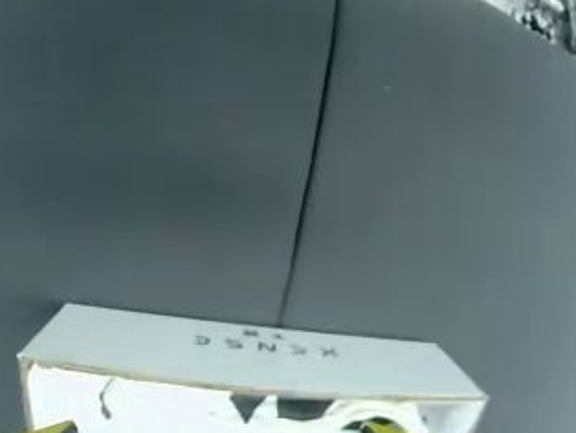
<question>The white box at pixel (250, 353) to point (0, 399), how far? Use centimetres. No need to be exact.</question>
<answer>approximately 30 cm</answer>
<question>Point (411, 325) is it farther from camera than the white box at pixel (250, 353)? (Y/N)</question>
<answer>Y</answer>
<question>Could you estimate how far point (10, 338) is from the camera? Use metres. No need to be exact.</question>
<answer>approximately 0.30 m</answer>
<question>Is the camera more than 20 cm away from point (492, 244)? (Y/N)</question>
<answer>Y</answer>
